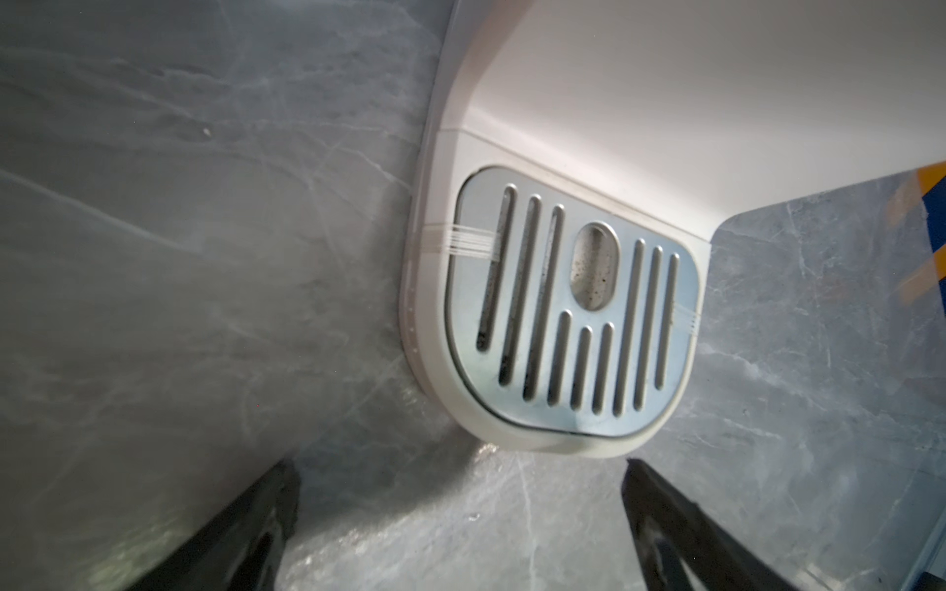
Question: Which way should you move, and how far in each direction, so you point directly at the tray at pixel (x=568, y=317), in m?
Answer: right by 0.035; up by 0.031

Question: What is the remaining forward travel for the fingers to reach the tray at pixel (x=568, y=317), in m?
Answer: 0.033

